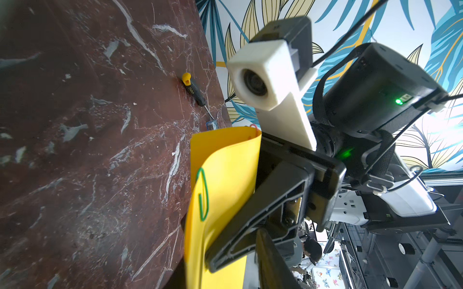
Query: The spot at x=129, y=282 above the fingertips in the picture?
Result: No.
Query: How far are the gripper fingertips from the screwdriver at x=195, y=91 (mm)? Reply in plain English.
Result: Close to 321mm.
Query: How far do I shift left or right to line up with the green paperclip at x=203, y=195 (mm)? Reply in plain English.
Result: 13mm left, approximately.
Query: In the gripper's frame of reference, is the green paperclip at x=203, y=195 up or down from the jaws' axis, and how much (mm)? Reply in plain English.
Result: Should be 31mm up.
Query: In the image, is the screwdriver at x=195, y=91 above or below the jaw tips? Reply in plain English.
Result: In the image, the screwdriver at x=195, y=91 is above the jaw tips.
